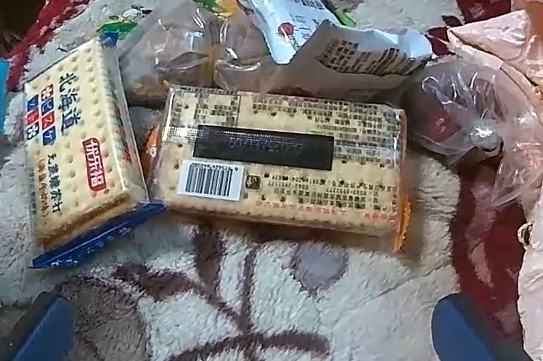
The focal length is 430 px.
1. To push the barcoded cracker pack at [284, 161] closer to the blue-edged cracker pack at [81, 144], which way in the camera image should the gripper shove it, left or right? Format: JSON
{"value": "left"}
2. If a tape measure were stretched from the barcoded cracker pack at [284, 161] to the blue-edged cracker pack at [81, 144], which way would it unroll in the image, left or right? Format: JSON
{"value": "left"}
